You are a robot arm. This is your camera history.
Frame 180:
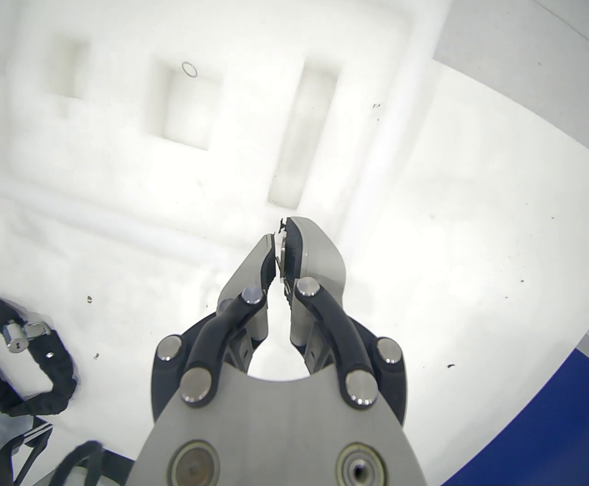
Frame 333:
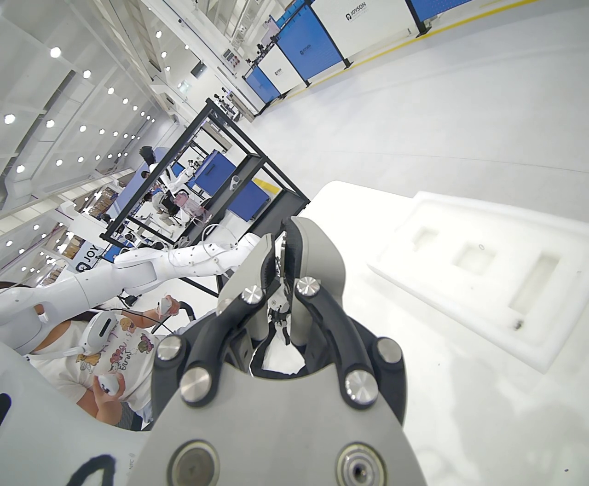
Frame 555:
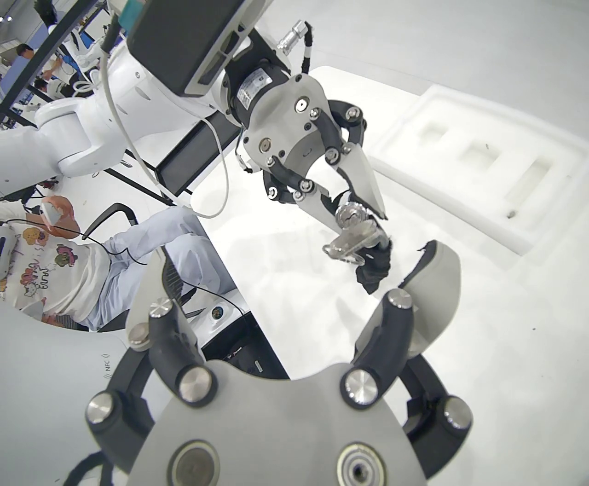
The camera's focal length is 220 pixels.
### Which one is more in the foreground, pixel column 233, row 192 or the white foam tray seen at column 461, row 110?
The white foam tray seen at column 461, row 110.

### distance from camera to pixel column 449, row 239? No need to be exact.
36 centimetres.

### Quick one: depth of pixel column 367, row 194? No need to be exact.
17 centimetres.

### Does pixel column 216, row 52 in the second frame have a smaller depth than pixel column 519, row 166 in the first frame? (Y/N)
N.

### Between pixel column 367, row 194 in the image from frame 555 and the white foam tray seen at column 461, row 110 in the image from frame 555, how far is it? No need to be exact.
41 centimetres.

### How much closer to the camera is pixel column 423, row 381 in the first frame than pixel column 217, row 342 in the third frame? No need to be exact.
55 centimetres.

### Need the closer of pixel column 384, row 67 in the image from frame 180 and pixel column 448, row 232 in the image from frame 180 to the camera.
Pixel column 384, row 67 in the image from frame 180.

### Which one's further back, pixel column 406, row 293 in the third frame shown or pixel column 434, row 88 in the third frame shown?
Pixel column 434, row 88 in the third frame shown.

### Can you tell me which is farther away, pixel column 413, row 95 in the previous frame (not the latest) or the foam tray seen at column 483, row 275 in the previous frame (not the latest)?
Pixel column 413, row 95 in the previous frame (not the latest).

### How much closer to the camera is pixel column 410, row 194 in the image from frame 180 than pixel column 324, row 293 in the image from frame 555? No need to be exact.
24 centimetres.

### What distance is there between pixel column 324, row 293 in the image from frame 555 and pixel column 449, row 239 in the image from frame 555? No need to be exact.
24 centimetres.

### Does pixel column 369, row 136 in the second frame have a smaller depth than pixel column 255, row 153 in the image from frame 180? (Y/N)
N.

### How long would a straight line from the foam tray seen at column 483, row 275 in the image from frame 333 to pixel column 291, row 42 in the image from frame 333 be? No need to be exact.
521 centimetres.

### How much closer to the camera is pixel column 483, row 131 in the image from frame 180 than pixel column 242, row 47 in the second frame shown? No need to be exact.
520 centimetres.

